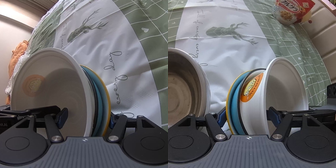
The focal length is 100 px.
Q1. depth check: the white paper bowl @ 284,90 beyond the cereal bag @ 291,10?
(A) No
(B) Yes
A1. A

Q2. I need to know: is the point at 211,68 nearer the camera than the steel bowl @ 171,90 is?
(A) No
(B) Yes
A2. A

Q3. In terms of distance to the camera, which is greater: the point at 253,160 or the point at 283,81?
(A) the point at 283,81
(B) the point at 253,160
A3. A

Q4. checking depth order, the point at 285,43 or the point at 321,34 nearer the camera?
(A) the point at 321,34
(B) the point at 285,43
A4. B

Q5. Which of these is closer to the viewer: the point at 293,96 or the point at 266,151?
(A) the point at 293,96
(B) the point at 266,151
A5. B

